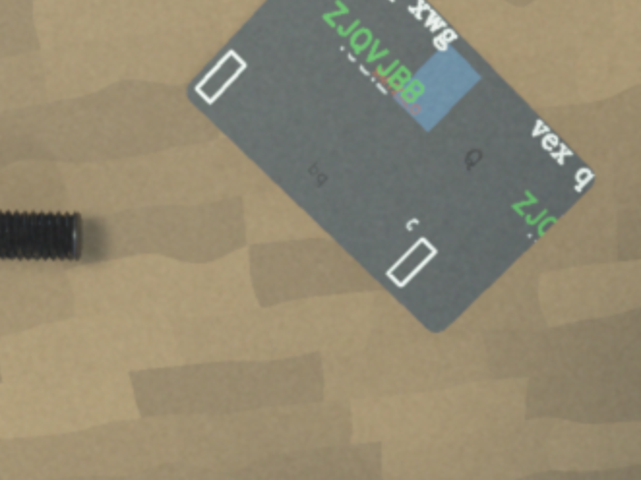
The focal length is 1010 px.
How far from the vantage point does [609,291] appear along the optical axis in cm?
25.5

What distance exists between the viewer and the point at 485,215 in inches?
9.76

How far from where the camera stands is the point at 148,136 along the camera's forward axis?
23.7 cm

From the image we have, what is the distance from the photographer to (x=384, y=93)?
0.241 metres

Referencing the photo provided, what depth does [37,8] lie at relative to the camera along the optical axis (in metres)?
0.230

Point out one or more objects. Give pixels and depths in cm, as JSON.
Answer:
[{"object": "card", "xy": [390, 130], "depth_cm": 24.2}]

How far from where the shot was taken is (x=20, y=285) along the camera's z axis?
239 mm

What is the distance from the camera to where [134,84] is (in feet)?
0.770
